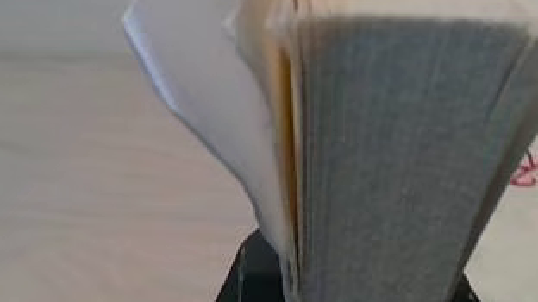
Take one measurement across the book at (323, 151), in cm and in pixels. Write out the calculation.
Real size ≈ 3.7 cm
Opposite edges: (153, 80), (487, 220)
Apparent size = √((487 − 153)² + (220 − 80)²) = 362 px
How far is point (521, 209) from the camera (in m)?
0.534
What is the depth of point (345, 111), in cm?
6.0
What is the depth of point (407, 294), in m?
0.066
